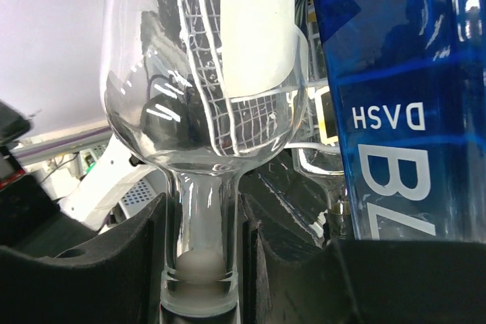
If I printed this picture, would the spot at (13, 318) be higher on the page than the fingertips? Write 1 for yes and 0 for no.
0
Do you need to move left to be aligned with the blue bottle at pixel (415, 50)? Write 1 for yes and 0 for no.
0
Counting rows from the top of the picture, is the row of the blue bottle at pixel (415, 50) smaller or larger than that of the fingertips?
smaller
